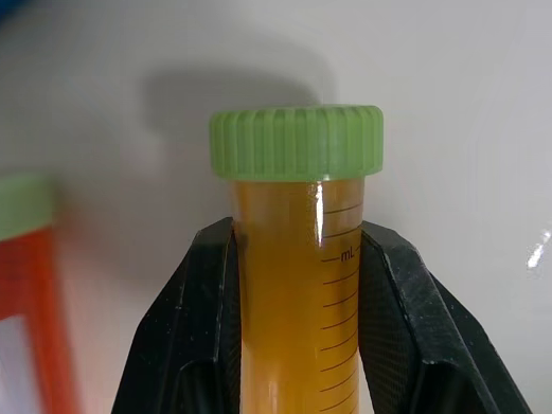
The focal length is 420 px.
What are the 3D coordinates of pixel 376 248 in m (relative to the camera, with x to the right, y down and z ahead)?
(0.019, 0.008, 0.080)

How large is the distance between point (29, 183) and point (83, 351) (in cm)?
5.3

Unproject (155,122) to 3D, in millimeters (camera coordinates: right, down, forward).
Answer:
(-32, -22, 108)

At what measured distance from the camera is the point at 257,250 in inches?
3.25

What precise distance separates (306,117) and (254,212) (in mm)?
21

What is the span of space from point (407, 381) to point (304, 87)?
0.234 feet

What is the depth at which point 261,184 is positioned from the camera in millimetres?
79

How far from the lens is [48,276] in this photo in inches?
4.41

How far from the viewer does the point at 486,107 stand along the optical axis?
0.348ft

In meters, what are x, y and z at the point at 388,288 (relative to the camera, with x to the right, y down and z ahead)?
(0.019, 0.014, 0.071)

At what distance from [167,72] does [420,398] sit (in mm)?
90

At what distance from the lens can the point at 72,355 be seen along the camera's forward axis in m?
0.12

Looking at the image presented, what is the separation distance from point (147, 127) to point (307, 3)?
5.1cm

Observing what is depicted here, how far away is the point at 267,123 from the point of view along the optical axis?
0.07 m

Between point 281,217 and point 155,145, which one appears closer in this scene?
point 281,217

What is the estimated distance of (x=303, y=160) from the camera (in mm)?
76

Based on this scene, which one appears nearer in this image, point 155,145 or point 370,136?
point 370,136

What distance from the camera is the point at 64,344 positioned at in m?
0.12

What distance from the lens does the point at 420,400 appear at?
2.47 inches
